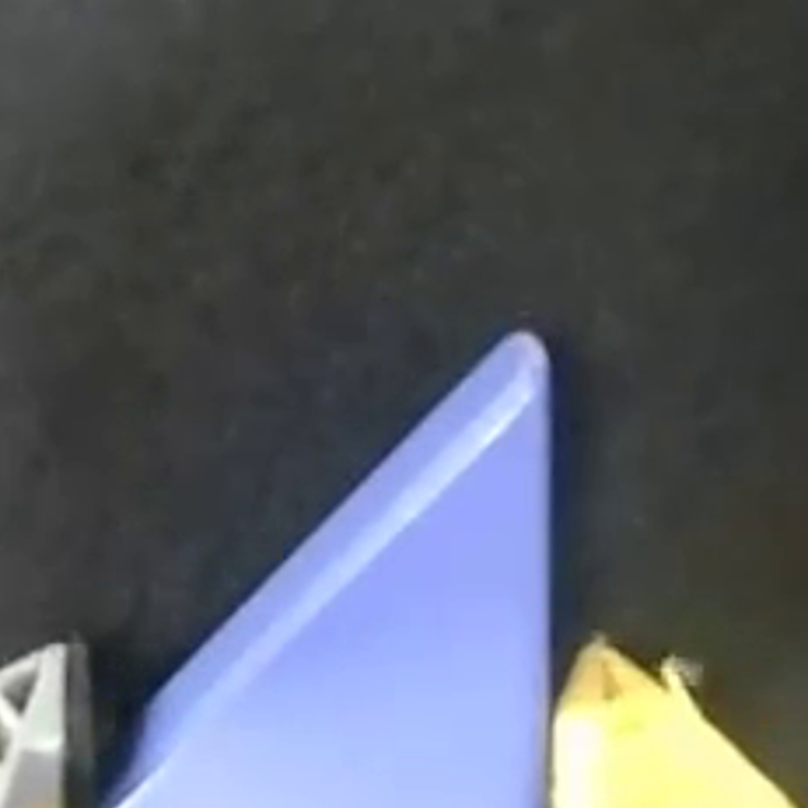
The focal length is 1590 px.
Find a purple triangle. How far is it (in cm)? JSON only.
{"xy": [386, 757], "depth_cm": 10.3}
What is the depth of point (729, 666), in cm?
10.9
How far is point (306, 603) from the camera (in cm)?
10.0
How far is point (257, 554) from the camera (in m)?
0.105
